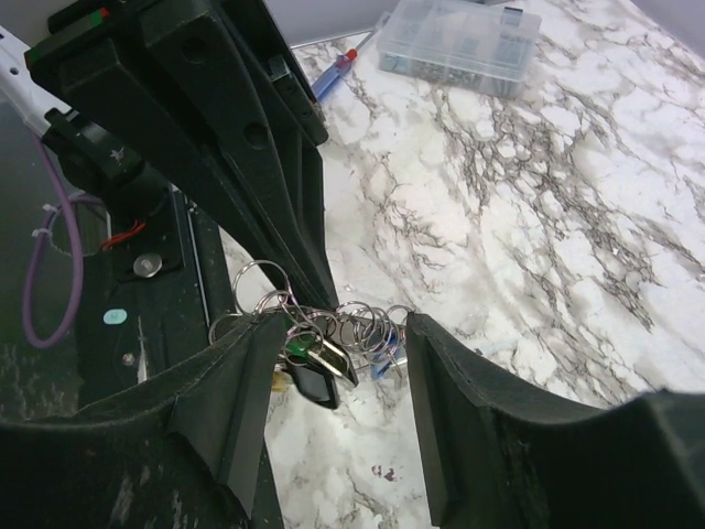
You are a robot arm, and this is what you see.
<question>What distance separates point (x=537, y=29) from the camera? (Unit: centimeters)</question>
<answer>58.5 centimeters</answer>
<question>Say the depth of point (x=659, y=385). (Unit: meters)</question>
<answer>0.388 meters</answer>
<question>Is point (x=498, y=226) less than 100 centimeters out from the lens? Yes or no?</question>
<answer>yes</answer>
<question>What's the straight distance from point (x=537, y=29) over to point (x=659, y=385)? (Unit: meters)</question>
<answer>0.477 meters</answer>
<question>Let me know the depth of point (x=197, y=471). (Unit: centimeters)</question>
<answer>7.7 centimeters</answer>
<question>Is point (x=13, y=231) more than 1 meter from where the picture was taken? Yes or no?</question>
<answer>no</answer>
